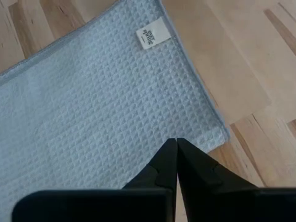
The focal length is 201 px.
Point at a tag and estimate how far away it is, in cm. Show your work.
Pixel: (152, 35)
Edge pixels: (139, 39), (166, 27)
Size in the image = sqrt((166 - 139)**2 + (39 - 27)**2) = 30 px
True size ~ 3.2 cm
Distance = focal length * true size / size in the image = 201 * 3.2 / 30 = 21.4 cm
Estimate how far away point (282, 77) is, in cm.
19.1
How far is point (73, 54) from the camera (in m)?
0.233
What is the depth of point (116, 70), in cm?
21.9
